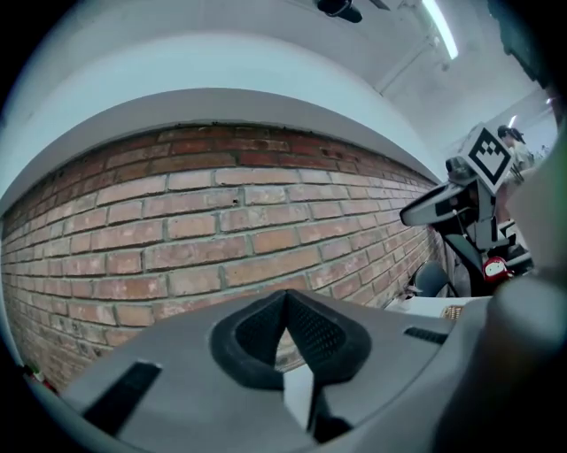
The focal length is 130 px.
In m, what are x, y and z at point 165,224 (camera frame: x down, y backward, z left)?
(-0.003, -0.236, 0.260)

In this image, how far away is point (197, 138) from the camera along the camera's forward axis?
306 mm

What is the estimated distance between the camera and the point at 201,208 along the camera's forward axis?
0.898 ft

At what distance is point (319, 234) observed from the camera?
358 mm

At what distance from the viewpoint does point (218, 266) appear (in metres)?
0.256

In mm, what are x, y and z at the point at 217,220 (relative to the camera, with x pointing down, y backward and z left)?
(-11, -280, 148)

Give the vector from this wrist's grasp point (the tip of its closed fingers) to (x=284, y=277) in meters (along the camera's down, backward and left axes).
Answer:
(0.067, -0.187, 0.006)

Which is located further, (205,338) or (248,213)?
(248,213)

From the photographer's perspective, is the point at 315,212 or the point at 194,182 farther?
the point at 315,212

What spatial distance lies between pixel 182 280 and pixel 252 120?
450 mm

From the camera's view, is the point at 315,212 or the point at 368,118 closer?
the point at 315,212

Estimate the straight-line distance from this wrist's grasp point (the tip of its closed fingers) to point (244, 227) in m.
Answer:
0.216

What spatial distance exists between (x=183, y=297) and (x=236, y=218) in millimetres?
205

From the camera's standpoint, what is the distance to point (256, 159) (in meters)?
0.352

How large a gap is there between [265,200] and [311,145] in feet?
0.982

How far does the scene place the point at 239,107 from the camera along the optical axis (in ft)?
0.898

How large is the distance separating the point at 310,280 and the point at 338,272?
0.309ft

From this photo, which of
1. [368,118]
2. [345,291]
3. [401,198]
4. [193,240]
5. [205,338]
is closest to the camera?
[205,338]

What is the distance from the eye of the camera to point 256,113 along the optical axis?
1.006ft

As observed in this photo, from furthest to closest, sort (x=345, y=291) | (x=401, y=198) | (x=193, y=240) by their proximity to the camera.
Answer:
1. (x=401, y=198)
2. (x=345, y=291)
3. (x=193, y=240)

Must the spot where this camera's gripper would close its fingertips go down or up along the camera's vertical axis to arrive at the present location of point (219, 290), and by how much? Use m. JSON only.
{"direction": "down", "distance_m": 0.081}

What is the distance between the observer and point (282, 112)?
0.320m

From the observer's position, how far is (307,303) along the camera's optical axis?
79 mm

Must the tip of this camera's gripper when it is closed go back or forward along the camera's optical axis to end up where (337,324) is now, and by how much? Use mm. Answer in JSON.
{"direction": "back", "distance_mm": 57}

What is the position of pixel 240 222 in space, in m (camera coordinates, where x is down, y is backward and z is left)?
(-0.007, -0.296, 0.099)

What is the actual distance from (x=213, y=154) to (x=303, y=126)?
299 mm

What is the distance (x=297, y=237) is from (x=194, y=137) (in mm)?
411
